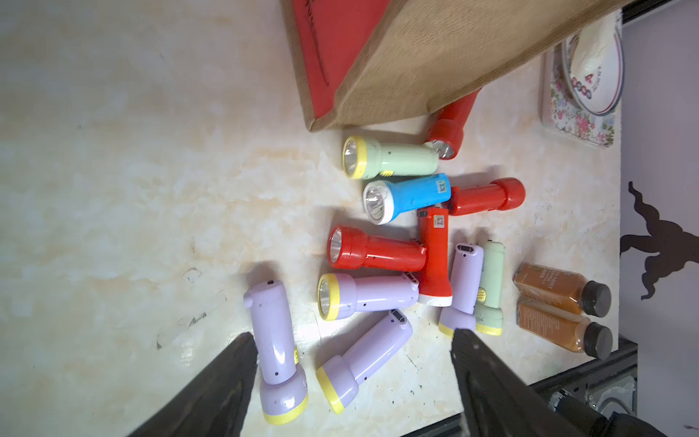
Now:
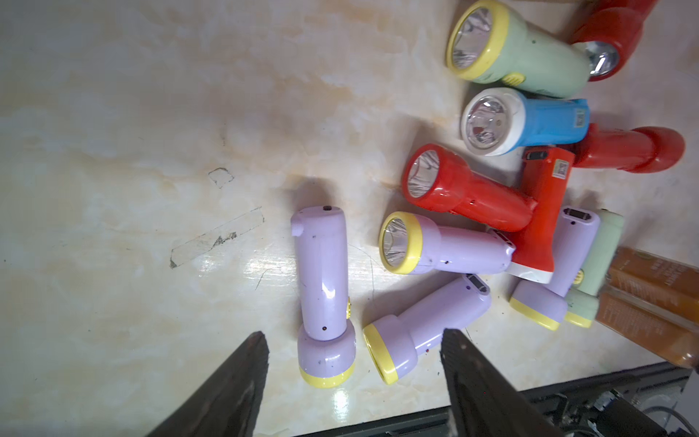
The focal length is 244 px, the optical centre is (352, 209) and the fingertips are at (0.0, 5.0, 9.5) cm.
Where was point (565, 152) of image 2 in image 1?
[439, 209]
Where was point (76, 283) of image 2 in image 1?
[86, 375]
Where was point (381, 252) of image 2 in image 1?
[319, 306]
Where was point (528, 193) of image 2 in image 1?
[422, 241]
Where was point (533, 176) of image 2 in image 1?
[424, 228]
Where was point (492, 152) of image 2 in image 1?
[381, 221]
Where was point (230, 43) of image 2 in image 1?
[194, 189]
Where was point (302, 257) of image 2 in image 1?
[255, 321]
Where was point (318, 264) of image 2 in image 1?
[266, 324]
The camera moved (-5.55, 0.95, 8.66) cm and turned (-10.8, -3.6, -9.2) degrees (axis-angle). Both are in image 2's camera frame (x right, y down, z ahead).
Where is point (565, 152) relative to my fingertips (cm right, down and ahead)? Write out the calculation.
Same point in image 1: (439, 209)
Lens distortion: small
With the camera's turn undone = (439, 209) rotated by (10.8, 3.6, 9.2) degrees = (461, 178)
Disparity in x = 461 - 565 = -104 px
Pixels from centre = 461 - 352 = 109 px
Depth = (focal length * move right - pixels from centre * move ahead) / disparity = (244 * (-5.55) - 109 * 8.66) / (-104) = (-1354.2 - 943.94) / (-104) = -2298.14 / (-104) = 22.1 cm
Right of the camera ≈ 19.4 cm
Down from the camera ≈ -4.8 cm
From the fingertips = (right, down, depth) - fingertips = (19.4, -4.8, 22.1) - (0.0, 5.0, 9.5) = (19.4, -9.8, 12.6) cm
Between the fingers? no
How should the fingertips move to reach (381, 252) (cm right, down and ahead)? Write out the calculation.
Same point in image 1: (319, 306)
Lens distortion: small
With the camera's turn undone = (319, 306) rotated by (10.8, 3.6, 9.2) degrees = (325, 251)
Disparity in x = 325 - 381 = -56 px
Pixels from centre = 325 - 352 = -27 px
Depth = (focal length * move right - pixels from centre * move ahead) / disparity = (244 * (-5.55) - (-27) * 8.66) / (-56) = (-1354.2 - (-233.82)) / (-56) = -1120.38 / (-56) = 20.0 cm
Right of the camera ≈ 2.4 cm
Down from the camera ≈ 3.3 cm
From the fingertips = (right, down, depth) - fingertips = (2.4, 3.3, 20.0) - (0.0, 5.0, 9.5) = (2.4, -1.7, 10.5) cm
Between the fingers? no
